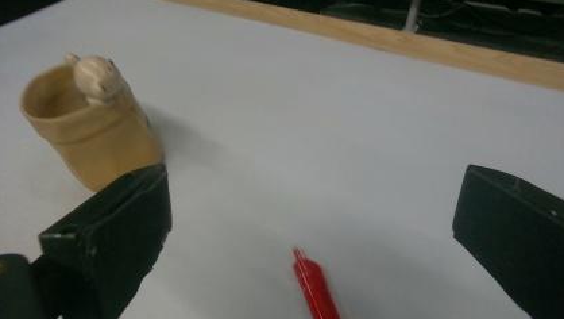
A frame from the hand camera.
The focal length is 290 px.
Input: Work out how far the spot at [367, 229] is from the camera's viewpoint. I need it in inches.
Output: The depth is 8.3 inches.
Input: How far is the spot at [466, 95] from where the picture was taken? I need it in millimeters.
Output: Its depth is about 299 millimeters.
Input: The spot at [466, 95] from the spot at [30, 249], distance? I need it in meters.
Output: My estimate is 0.406 meters.
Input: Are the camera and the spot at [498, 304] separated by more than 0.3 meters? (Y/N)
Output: N
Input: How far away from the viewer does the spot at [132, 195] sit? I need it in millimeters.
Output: Around 68 millimeters.
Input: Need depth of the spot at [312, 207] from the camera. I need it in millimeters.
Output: Approximately 224 millimeters.
